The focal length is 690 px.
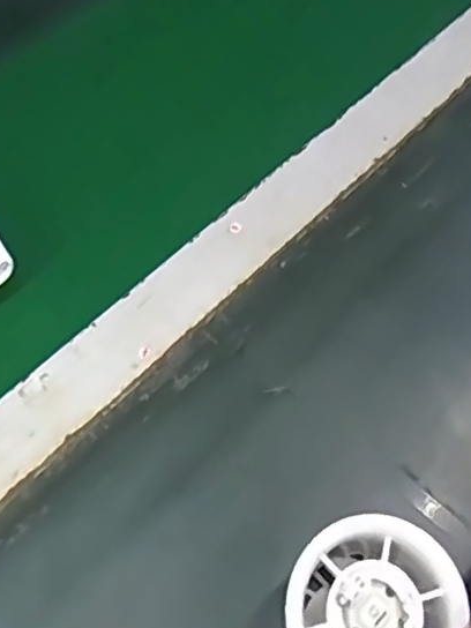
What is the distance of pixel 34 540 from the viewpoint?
0.29 meters

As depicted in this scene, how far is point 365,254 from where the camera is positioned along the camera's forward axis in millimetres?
341

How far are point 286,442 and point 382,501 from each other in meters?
0.05

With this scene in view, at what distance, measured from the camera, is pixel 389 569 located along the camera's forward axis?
231 mm

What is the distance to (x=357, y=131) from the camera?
14.88 inches

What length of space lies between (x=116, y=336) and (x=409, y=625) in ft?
0.58

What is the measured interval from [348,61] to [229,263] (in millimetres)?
626

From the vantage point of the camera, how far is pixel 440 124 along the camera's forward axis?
37.3 cm

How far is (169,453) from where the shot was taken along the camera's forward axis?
0.993 ft

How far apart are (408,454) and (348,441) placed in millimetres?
26

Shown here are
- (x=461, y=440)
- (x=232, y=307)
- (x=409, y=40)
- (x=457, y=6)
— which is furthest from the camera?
(x=409, y=40)

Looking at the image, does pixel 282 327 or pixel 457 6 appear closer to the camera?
pixel 282 327

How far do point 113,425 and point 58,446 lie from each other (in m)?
0.02

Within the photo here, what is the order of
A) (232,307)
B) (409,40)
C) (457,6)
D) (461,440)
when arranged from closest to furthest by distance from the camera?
(461,440) → (232,307) → (457,6) → (409,40)

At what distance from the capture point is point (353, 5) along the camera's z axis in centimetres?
80.8

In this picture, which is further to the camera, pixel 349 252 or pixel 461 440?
pixel 349 252

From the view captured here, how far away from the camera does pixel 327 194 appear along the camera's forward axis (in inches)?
14.22

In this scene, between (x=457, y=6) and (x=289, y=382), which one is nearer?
(x=289, y=382)

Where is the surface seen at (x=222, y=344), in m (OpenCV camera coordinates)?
(-0.006, 0.014, 0.322)

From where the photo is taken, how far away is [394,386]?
0.31 m

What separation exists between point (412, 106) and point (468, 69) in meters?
0.05

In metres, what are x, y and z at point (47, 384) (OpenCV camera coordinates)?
(-0.084, 0.032, 0.319)

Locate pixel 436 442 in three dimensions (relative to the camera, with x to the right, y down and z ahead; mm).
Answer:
(88, 56, 298)
